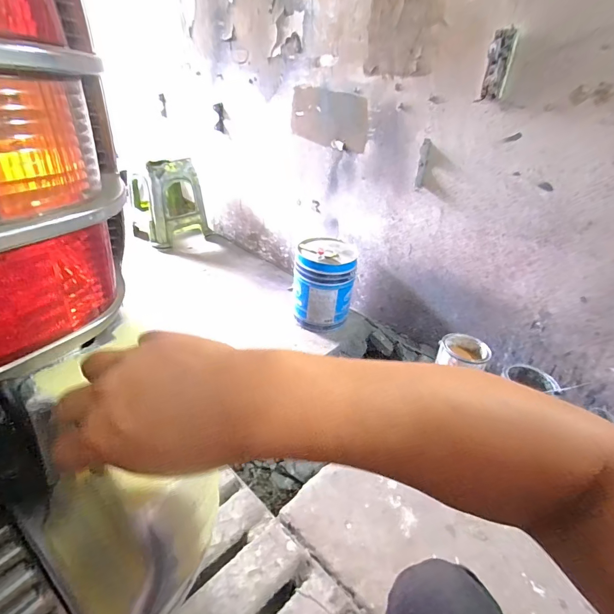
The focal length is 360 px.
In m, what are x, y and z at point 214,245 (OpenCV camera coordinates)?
(-0.624, -0.416, 2.414)

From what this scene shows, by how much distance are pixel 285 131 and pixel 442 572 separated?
6.062ft

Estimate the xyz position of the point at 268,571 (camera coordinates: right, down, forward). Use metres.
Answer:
(-0.086, 0.597, 0.811)

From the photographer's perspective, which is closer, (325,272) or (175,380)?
(175,380)

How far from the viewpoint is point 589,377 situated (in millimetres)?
1260

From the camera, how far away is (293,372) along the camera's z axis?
0.18 m

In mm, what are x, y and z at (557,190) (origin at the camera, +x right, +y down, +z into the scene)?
(807, -376, 1156)

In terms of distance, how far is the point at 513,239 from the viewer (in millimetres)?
1242

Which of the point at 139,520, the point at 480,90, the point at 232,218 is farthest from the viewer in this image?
the point at 232,218

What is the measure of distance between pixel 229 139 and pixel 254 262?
29.66 inches

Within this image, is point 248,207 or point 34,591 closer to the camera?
point 34,591

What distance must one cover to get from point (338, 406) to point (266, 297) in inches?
70.13

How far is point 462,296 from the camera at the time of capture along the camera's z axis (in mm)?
1470

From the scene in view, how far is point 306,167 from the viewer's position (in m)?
1.80

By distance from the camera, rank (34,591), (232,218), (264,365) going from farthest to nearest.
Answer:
(232,218)
(34,591)
(264,365)

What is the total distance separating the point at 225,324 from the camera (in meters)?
1.77

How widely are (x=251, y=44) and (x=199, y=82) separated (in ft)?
1.79

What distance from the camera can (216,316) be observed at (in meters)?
1.80

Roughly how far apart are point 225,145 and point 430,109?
136.8 centimetres

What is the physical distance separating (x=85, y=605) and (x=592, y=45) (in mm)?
1426

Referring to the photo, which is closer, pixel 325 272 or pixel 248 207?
pixel 325 272

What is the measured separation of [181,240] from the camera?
2.32m

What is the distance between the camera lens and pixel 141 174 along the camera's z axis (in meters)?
2.37
